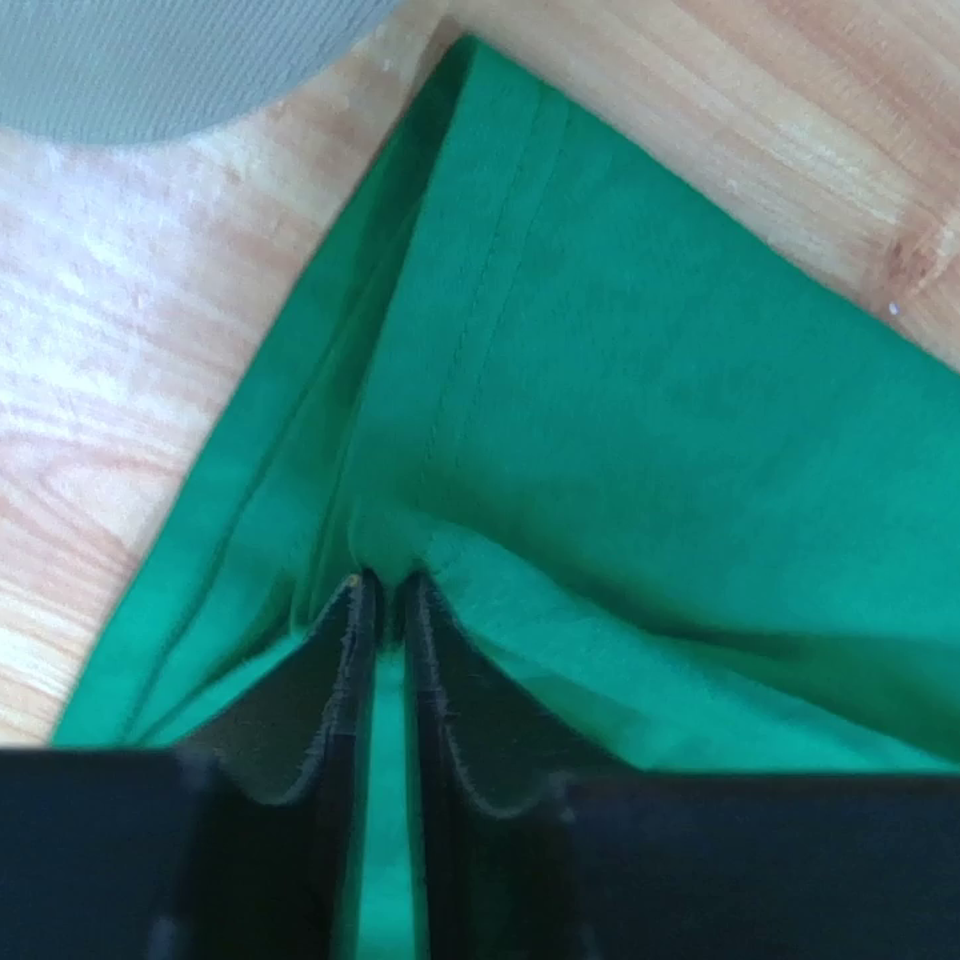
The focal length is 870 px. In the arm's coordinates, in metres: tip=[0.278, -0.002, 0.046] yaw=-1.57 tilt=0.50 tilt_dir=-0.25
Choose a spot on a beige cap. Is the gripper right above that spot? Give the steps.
Beige cap: at (83, 71)
Spot straight below the gripper: (369, 512)
Gap right in the image ≈ -0.044 m
Gap up in the image ≈ 0.082 m
Image right, in the arm's axes = (cos(yaw), sin(yaw)) = (cos(-1.57), sin(-1.57)) = (0.001, -1.000)
Image up, in the arm's axes = (-sin(yaw), cos(yaw)) = (1.000, 0.001)
Move = gap right · image right + gap up · image up = -0.044 · (0.001, -1.000) + 0.082 · (1.000, 0.001) = (0.082, 0.044) m
Target = tip + move = (0.278, -0.002) + (0.082, 0.044) = (0.360, 0.042) m
Length of the move = √(0.082² + 0.044²) = 0.093 m
Lined up (within 0.02 m)? 0.093 ≥ 0.02, so no
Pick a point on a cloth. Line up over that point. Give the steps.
Cloth: at (788, 564)
Spot straight below the gripper: (369, 512)
Gap right in the image ≈ 0.099 m
Gap up in the image ≈ -0.020 m
Image right, in the arm's axes = (cos(yaw), sin(yaw)) = (cos(-1.57), sin(-1.57)) = (0.001, -1.000)
Image up, in the arm's axes = (-sin(yaw), cos(yaw)) = (1.000, 0.001)
Move = gap right · image right + gap up · image up = 0.099 · (0.001, -1.000) + (-0.020) · (1.000, 0.001) = (-0.020, -0.099) m
Target = tip + move = (0.278, -0.002) + (-0.020, -0.099) = (0.258, -0.101) m
Length of the move = √((-0.020)² + (-0.099)²) = 0.101 m
Lined up to begin with (within 0.02 m)? 0.101 ≥ 0.02, so no
